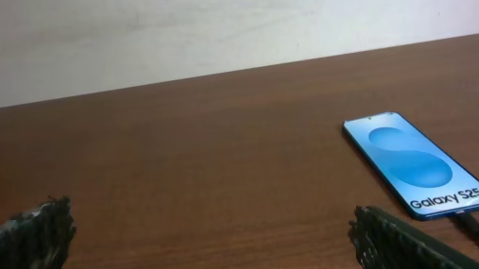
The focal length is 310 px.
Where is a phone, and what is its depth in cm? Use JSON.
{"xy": [438, 191], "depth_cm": 28.4}
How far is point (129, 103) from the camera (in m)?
0.580
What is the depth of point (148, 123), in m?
0.504
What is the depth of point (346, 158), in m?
0.355
